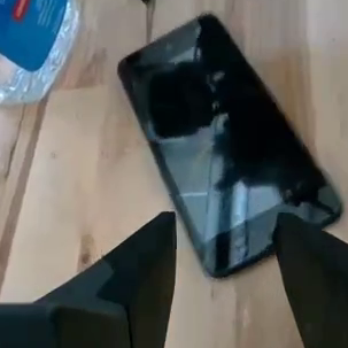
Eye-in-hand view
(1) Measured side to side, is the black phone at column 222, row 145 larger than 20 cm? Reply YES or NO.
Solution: NO
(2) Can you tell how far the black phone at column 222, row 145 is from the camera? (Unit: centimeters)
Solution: 20.5 cm
